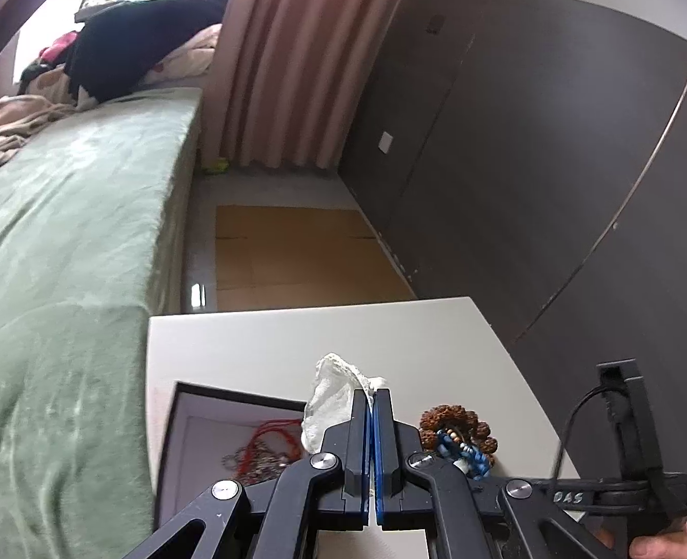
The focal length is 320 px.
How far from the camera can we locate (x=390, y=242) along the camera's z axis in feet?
4.277

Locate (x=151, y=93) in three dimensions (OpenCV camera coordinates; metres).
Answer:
(-0.816, -0.804, 0.980)

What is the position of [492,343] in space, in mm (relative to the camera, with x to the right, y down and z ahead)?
(205, 85, 396)

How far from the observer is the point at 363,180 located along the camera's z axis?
4.941 feet

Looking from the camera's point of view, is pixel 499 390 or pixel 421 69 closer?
pixel 499 390

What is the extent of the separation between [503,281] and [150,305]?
803 mm

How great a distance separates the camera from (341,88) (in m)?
1.373

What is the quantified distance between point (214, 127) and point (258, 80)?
29.0 centimetres

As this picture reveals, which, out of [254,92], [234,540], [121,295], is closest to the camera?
[234,540]

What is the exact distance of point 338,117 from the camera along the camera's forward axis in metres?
1.481

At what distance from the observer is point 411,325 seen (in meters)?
0.384

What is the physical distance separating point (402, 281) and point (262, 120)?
3.351 ft

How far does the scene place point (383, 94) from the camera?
132.4 cm

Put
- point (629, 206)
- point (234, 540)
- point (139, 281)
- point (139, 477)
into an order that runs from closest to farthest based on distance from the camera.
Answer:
1. point (234, 540)
2. point (139, 477)
3. point (139, 281)
4. point (629, 206)

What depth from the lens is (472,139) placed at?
865 mm

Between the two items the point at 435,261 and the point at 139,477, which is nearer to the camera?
the point at 139,477

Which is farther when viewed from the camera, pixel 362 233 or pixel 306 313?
pixel 362 233

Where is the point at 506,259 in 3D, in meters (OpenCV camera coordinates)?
(0.435, -0.063, 0.772)

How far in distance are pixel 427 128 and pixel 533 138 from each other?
47.9 centimetres

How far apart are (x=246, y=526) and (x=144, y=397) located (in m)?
0.246

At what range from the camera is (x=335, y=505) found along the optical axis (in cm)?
6.2

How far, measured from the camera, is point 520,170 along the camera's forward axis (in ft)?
2.334

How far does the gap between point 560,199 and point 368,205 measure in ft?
3.122
